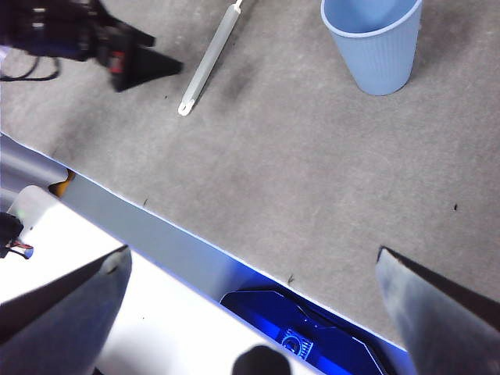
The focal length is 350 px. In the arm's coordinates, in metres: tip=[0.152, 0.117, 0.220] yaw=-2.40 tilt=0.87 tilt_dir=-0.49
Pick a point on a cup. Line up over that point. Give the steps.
Cup: at (375, 40)
Going straight down, the gripper lands at: (341, 312)
Offset right in the image ≈ 0.061 m
Offset up in the image ≈ 0.191 m
Image right, in the arm's axes = (cos(yaw), sin(yaw)) = (cos(-2.40), sin(-2.40)) = (-0.737, -0.675)
Image up, in the arm's axes = (-sin(yaw), cos(yaw)) = (0.675, -0.737)
Move = offset right × image right + offset up × image up = 0.061 × (-0.737, -0.675) + 0.191 × (0.675, -0.737) = (0.084, -0.182) m
New position = tip + move = (0.152, 0.117) + (0.084, -0.182) = (0.236, -0.065) m
Distance to move = √(0.084² + (-0.182)²) = 0.200 m
Lined up already (within 0.02 m)? 0.200 ≥ 0.02, so no
